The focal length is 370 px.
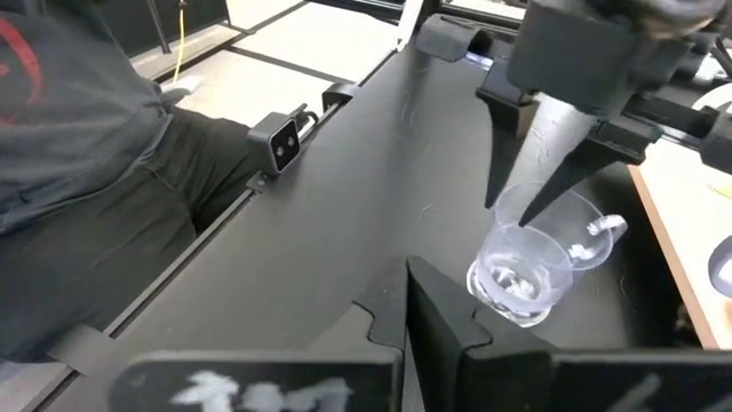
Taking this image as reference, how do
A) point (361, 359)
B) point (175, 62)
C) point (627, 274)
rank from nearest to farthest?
point (361, 359) → point (627, 274) → point (175, 62)

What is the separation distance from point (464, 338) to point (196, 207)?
74.0 centimetres

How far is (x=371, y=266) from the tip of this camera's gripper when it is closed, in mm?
201

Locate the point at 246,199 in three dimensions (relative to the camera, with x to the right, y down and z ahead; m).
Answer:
(-0.116, -0.007, 0.353)

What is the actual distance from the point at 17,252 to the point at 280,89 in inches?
67.19

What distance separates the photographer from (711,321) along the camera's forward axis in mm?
236

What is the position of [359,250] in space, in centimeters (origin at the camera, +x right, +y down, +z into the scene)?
(-0.7, 3.7, 31.8)

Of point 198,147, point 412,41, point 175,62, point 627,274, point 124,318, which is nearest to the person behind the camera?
point 124,318

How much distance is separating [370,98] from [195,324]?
0.331 meters

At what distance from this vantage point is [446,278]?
0.087 meters

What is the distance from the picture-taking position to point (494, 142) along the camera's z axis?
9.02 inches

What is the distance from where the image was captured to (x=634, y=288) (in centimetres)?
30.2

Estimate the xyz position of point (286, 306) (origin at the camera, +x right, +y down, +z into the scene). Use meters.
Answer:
(-0.062, 0.075, 0.281)

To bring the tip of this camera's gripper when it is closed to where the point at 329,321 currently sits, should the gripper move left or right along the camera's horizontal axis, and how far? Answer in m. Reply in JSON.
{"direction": "left", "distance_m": 0.039}

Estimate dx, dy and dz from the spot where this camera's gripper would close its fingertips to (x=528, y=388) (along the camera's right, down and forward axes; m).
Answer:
(0.007, 0.001, -0.070)

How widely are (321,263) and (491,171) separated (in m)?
0.153

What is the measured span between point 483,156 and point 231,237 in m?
0.273

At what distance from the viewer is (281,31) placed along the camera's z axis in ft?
8.651

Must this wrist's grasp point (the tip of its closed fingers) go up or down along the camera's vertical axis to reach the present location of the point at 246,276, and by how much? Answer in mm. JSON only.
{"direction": "down", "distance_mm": 37}

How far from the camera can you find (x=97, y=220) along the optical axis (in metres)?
0.586

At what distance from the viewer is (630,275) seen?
12.25 inches

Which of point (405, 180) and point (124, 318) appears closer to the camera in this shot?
point (124, 318)

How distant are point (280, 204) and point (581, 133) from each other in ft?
1.197

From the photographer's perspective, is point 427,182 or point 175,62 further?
point 175,62

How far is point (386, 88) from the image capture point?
19.46 inches

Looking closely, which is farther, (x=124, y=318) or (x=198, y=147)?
(x=198, y=147)

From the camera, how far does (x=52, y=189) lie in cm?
56.8
